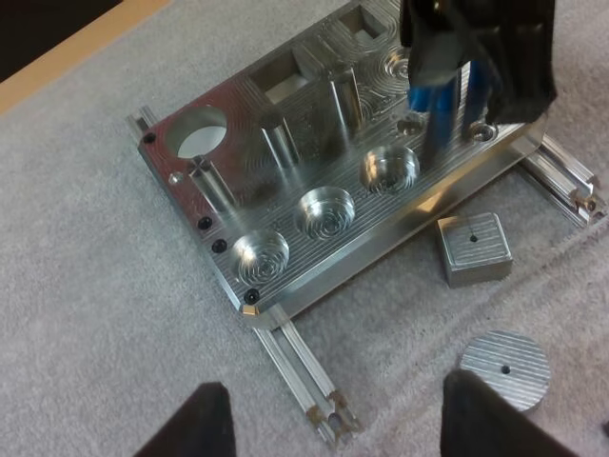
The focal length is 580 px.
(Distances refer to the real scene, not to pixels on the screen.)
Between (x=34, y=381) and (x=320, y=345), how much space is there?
0.216m

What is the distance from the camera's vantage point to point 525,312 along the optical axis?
0.380 m

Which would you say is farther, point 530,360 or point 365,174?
point 365,174

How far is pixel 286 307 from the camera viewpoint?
1.231 ft

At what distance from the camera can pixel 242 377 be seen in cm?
40.0

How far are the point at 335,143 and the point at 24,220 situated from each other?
29.1 centimetres

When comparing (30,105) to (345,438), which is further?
(30,105)

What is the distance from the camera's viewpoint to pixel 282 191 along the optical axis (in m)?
0.396

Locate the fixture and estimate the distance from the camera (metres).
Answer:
(285, 190), 0.396 metres

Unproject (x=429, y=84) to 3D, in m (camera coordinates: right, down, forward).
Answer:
(0.059, -0.080, 0.302)

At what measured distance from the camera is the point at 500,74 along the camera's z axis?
0.217 meters

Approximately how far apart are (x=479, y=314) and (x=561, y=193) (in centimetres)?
10.0

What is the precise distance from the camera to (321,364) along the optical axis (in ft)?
1.290

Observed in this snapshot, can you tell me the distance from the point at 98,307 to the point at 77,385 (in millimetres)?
59

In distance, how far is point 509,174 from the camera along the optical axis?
430 millimetres

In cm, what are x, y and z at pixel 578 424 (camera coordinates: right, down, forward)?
(15.4, 10.9, 34.4)

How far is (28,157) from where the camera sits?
54.3 cm

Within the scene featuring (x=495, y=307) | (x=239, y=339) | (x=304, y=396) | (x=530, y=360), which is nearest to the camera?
(x=530, y=360)
